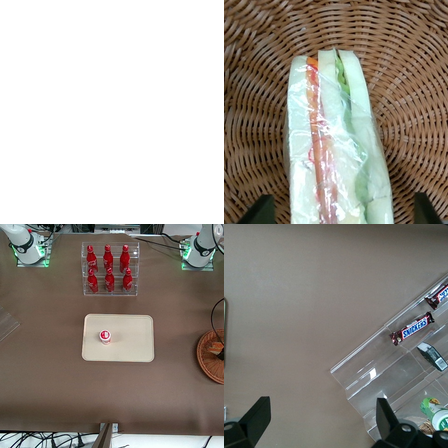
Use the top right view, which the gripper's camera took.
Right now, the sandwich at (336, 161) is 2.5 cm from the gripper tips.
